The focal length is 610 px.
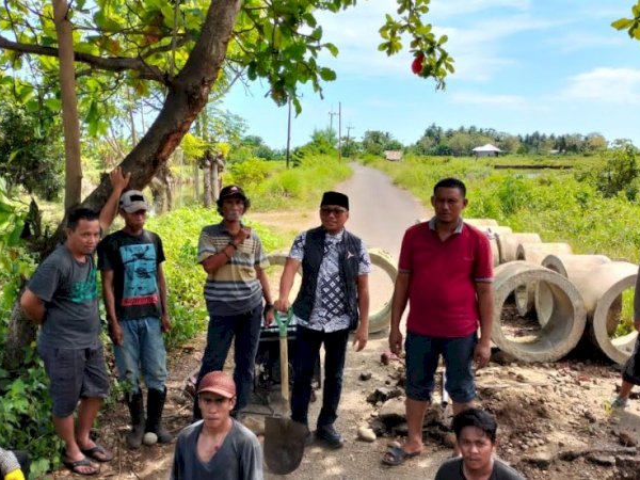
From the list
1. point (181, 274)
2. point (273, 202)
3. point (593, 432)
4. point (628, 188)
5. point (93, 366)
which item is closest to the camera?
point (93, 366)

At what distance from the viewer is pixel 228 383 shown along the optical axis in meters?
2.53

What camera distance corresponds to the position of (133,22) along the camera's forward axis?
18.8 feet

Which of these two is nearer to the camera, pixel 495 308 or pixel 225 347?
pixel 225 347

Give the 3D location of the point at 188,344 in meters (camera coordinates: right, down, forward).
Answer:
(-1.39, 1.09, 6.35)

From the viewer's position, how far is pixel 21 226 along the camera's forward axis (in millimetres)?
3552

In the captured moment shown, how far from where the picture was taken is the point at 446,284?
12.4 ft

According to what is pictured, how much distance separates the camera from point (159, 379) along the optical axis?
4.11m

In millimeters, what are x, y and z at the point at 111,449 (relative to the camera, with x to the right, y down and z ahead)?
(-1396, 1403, 4035)

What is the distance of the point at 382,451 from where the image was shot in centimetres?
424

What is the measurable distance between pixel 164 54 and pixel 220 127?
13.3 metres

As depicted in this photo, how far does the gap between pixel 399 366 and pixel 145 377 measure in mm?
2640

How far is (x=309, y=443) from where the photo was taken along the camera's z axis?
4.28m

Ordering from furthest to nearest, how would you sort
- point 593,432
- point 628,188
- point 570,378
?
point 628,188 → point 570,378 → point 593,432

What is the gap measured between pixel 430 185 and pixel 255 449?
1124 inches

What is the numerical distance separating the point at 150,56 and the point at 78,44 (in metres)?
0.59

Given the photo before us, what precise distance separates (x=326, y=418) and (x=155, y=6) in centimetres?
327

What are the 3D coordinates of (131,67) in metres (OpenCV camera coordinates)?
(-1.28, -1.17, 4.10)

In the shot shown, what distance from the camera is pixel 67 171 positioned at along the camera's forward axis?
376 cm

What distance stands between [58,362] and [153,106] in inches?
110

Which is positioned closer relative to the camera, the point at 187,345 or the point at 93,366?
the point at 93,366

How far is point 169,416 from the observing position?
15.3 feet
